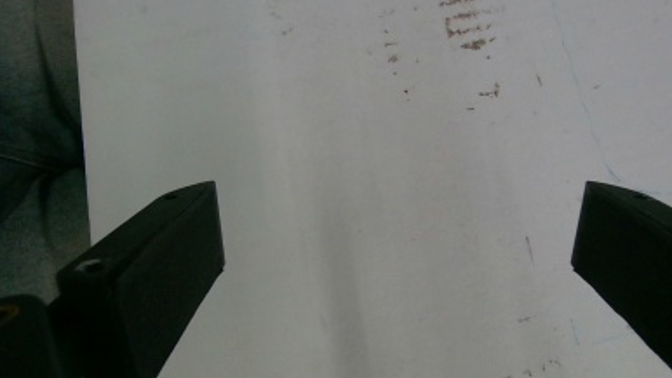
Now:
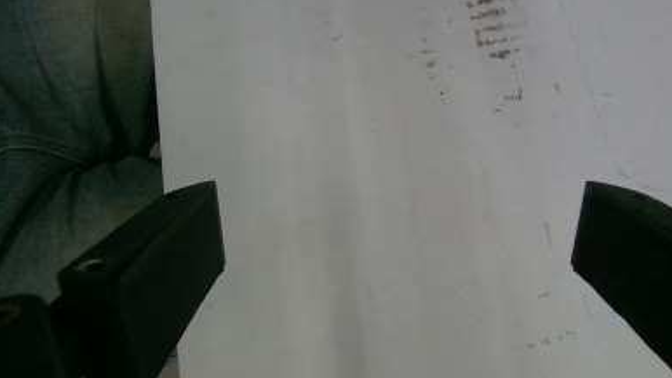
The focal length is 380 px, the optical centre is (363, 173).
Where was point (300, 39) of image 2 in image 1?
[244, 34]
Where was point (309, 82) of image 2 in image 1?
[254, 84]
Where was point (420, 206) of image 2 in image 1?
[382, 221]
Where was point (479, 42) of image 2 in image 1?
[449, 32]
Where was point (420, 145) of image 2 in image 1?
[382, 151]
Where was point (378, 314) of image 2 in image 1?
[334, 347]
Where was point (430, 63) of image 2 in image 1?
[393, 57]
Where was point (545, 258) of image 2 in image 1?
[526, 277]
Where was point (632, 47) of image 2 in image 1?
[625, 32]
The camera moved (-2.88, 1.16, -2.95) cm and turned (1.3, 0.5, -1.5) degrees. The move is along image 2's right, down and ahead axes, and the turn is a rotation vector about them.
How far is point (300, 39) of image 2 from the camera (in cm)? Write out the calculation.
In image 1: (244, 34)
Lens distortion: small
Corrected for the turn = (244, 34) rotated by (-1.3, -0.5, 1.5) degrees = (245, 40)
Disparity in x = 245 − 300 = -55 px
Pixels from centre = 245 − 363 = -118 px
Depth = (focal length × move right − pixels from centre × move ahead) / disparity = (380 × (-2.88) − (-118) × (-2.95)) / (-55) = (-1094.4 − 348.1) / (-55) = -1442.5 / (-55) = 26.2 cm
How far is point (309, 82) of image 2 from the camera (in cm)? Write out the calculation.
In image 1: (254, 84)
Lens distortion: small
Corrected for the turn = (254, 84) rotated by (-1.3, -0.5, 1.5) degrees = (253, 90)
Disparity in x = 253 − 309 = -56 px
Pixels from centre = 253 − 363 = -110 px
Depth = (focal length × move right − pixels from centre × move ahead) / disparity = (380 × (-2.88) − (-110) × (-2.95)) / (-56) = (-1094.4 − 324.5) / (-56) = -1418.9 / (-56) = 25.3 cm
